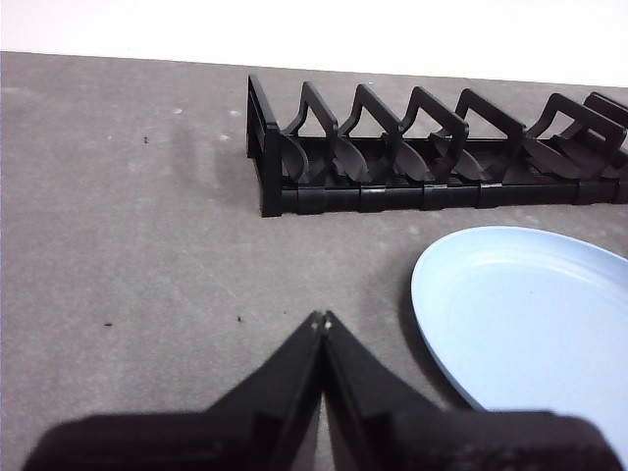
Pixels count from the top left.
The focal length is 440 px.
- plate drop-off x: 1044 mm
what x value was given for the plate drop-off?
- The plate drop-off x is 1044 mm.
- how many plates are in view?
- just one
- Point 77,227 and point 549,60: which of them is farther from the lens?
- point 549,60
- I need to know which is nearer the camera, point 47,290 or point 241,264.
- point 47,290
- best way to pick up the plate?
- Pinch it by the rim with a gentle grip and keep it level as you lift.
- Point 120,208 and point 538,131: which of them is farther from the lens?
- point 538,131
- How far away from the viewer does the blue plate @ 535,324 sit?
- ~29.2cm
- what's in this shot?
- A pale blue plate and a black slotted rack sit on a grey-brown surface, with dark gripper fingers at the bottom edge.
